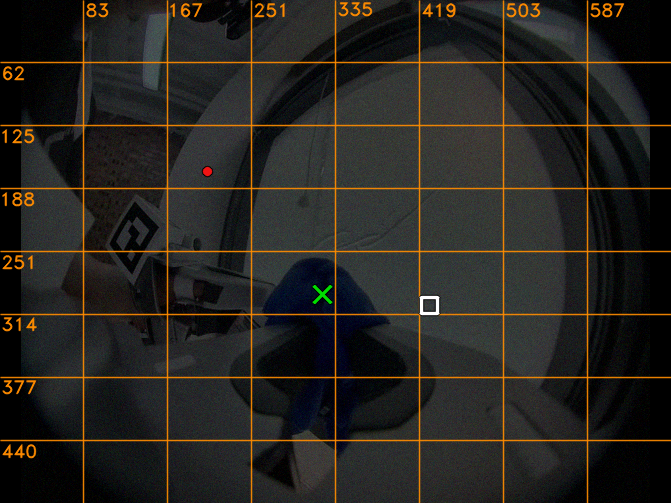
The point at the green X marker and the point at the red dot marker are 0.754 m apart.
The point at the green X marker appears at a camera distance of 0.098 m.
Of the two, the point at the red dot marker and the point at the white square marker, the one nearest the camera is the point at the white square marker.
